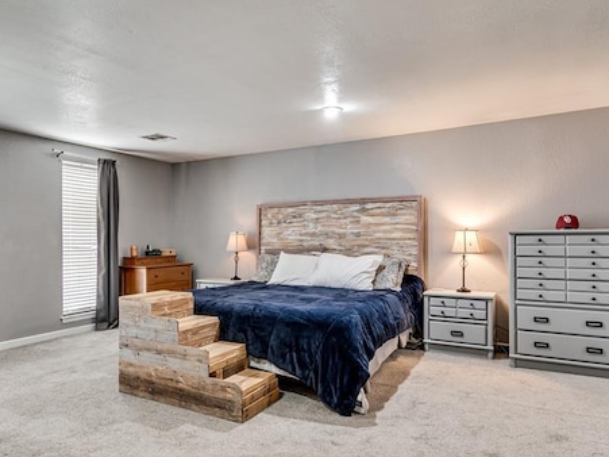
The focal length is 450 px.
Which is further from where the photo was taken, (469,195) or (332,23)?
(469,195)

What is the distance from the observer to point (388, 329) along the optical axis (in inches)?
146

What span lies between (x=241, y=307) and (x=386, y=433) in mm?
1424

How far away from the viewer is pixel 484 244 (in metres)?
4.89

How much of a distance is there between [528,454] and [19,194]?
5193mm

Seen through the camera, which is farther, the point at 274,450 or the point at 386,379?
the point at 386,379

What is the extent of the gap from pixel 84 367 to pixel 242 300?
1682 millimetres

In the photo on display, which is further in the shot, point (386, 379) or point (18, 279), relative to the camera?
point (18, 279)

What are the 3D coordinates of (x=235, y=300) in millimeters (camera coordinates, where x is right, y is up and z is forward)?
(-584, -609, 3683)

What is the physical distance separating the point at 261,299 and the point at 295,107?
5.81 ft

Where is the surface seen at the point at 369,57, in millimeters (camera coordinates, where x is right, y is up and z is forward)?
(421, 1131, 3064)

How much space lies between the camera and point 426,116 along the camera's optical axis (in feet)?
15.0

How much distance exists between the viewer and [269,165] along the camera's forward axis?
6.16 metres

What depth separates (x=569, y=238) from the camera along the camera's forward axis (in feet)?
13.3

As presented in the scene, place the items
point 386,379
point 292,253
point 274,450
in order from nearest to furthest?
1. point 274,450
2. point 386,379
3. point 292,253

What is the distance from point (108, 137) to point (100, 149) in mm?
754

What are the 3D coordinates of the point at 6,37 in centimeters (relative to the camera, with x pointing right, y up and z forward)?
(-179, 114, 259)

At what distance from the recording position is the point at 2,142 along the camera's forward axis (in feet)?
15.1

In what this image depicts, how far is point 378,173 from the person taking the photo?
17.8 feet

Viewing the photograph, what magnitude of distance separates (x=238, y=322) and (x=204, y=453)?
118 centimetres

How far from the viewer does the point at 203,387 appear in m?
2.90

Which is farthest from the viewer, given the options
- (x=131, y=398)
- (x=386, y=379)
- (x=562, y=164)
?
(x=562, y=164)

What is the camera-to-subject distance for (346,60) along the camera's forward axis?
10.2 feet
